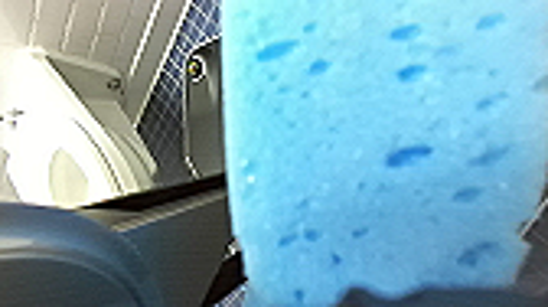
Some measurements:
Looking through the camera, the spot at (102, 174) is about 64.9 centimeters away.
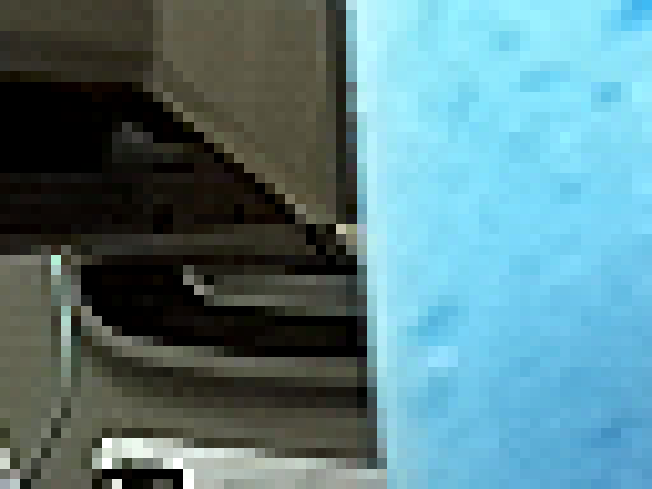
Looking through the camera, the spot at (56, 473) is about 50.7 centimeters away.
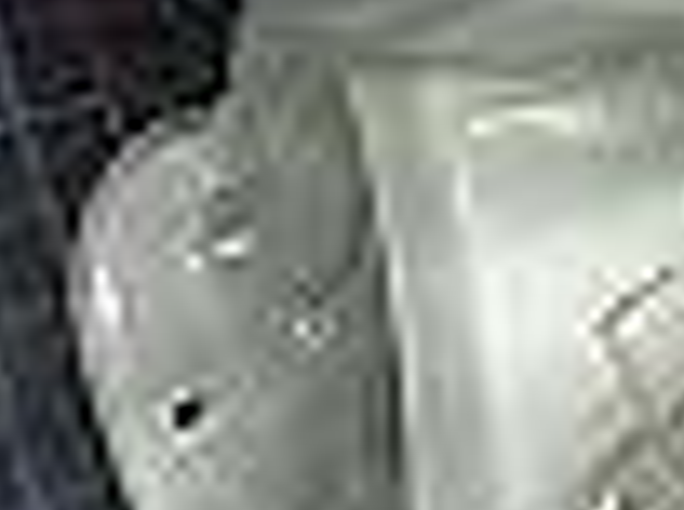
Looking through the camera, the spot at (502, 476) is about 35.3 centimeters away.
